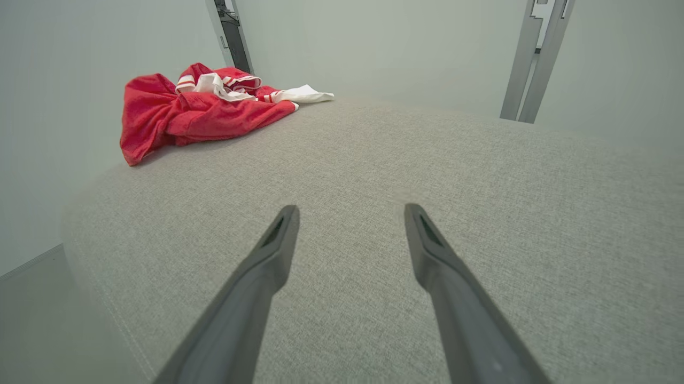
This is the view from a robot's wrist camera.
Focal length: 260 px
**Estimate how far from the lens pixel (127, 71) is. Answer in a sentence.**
From where the picture was taken, pixel (127, 71) is about 68.5cm away.

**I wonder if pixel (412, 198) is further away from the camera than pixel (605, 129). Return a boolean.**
false

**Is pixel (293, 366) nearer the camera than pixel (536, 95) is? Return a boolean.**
true

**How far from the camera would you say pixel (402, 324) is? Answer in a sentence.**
Pixel (402, 324) appears at a camera distance of 16.4cm.

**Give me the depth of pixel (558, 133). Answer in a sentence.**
As far as I can tell, pixel (558, 133) is 33.4cm from the camera.

